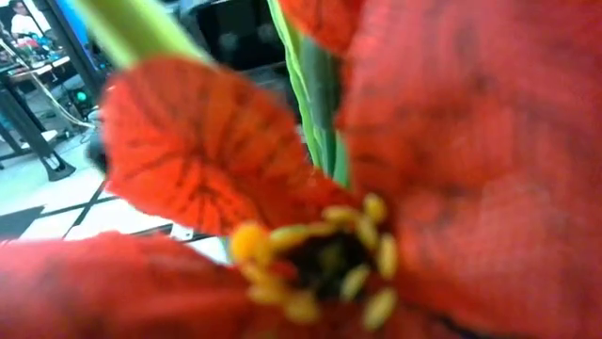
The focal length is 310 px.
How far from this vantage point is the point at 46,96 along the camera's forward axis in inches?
159.19

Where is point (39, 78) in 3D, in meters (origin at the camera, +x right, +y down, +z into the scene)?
(-3.471, -1.236, 3.971)

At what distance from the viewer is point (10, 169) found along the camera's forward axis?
364.4 cm

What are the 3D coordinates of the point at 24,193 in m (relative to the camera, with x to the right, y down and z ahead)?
(-2.824, 0.211, 3.057)

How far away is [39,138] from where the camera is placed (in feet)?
10.496

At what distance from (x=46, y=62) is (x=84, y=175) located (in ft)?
7.129

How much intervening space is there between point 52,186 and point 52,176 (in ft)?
0.806

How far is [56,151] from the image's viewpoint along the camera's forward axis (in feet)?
12.313

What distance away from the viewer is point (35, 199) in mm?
2923

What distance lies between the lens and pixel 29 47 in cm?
390.5

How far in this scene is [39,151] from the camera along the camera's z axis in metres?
3.216

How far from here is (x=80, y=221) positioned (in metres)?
2.463

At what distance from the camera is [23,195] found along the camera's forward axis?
9.996ft

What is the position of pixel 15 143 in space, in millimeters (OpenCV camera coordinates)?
(-3534, -356, 3703)
